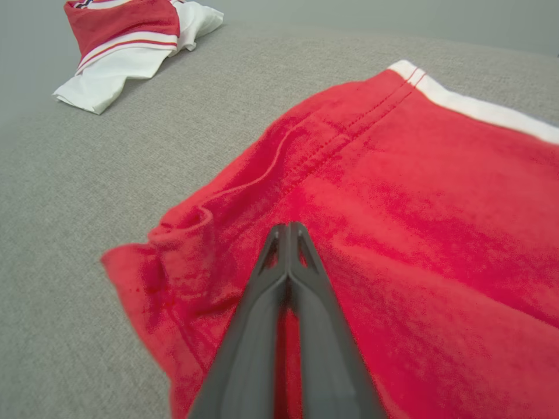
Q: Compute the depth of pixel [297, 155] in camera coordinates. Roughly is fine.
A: About 16 centimetres.
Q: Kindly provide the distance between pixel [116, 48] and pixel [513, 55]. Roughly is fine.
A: About 37 centimetres.
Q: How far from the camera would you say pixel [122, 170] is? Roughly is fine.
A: About 21 centimetres.
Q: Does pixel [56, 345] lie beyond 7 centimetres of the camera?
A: Yes.
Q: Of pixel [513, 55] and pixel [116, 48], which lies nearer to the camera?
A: Pixel [513, 55].
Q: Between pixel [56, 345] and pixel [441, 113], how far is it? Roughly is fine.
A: About 25 centimetres.
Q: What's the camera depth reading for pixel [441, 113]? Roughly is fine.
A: About 17 centimetres.
